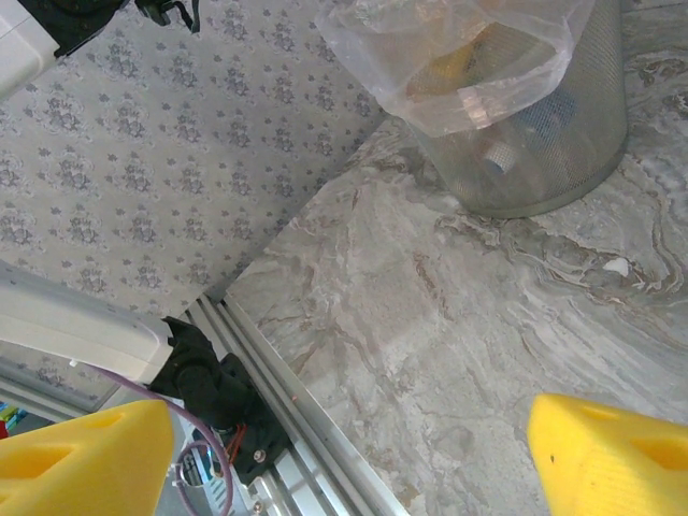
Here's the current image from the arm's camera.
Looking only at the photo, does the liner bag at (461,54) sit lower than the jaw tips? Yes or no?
No.

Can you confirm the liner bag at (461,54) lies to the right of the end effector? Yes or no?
yes

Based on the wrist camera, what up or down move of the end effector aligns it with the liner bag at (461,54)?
7.7 cm up in the wrist view.

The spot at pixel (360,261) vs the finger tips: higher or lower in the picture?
In the picture, the spot at pixel (360,261) appears higher than the finger tips.

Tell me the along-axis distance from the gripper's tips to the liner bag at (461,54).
28.9 cm along the approach axis.

